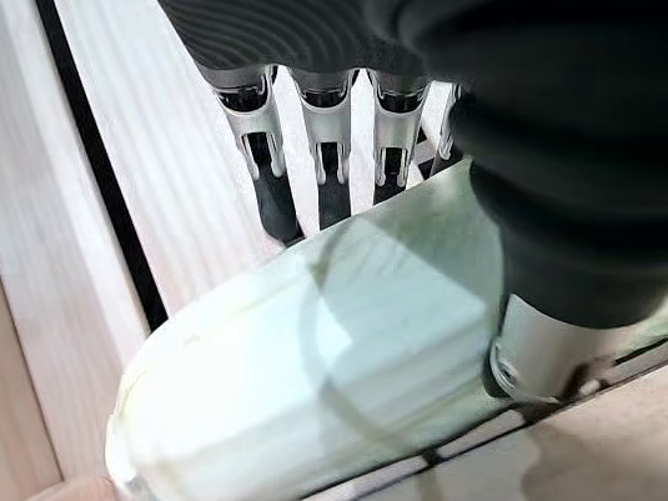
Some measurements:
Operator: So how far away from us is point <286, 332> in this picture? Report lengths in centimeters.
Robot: The range from the camera to point <286, 332> is 11.1 cm.
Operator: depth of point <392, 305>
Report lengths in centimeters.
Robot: The depth at point <392, 305> is 10.7 cm.
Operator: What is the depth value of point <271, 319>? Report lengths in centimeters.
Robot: In this image, the depth of point <271, 319> is roughly 11.3 cm.
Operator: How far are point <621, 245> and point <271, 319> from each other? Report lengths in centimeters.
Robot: As the crow flies, point <621, 245> to point <271, 319> is 8.6 cm.
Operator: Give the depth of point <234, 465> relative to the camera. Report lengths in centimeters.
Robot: In this image, the depth of point <234, 465> is roughly 10.8 cm.
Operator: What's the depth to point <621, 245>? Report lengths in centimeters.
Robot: Measured from the camera, point <621, 245> is 5.9 cm away.
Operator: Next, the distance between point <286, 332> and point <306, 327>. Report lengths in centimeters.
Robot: The actual distance between point <286, 332> and point <306, 327> is close to 0.6 cm.
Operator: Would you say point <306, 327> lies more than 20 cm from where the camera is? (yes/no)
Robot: No.
